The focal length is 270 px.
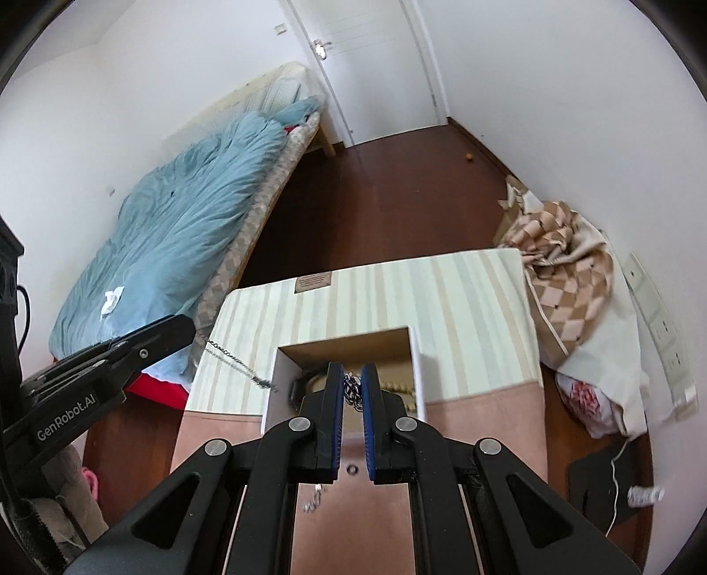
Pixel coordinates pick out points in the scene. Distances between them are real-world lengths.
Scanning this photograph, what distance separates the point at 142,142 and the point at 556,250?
10.883 ft

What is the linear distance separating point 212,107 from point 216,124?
0.584ft

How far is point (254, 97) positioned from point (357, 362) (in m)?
2.258

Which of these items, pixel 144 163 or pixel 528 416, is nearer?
pixel 528 416

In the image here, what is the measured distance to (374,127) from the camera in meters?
1.987

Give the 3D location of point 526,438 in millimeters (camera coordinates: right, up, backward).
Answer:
(198, -157, -234)

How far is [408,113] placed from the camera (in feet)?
6.108

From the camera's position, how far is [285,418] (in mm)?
316

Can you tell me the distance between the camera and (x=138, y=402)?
1.072 m

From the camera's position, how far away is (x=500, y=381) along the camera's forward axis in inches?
11.29

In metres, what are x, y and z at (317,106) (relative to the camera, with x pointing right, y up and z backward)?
(-0.258, 1.426, -1.624)

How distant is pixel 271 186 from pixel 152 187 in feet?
4.273

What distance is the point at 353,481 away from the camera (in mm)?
273

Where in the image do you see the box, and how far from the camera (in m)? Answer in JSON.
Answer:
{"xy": [413, 354], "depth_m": 0.276}

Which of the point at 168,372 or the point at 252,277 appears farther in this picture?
the point at 252,277

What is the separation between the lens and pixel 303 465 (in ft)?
0.214

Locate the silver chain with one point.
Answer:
[352, 389]

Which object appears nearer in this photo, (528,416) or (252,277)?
(528,416)

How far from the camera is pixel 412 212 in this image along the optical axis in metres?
1.267
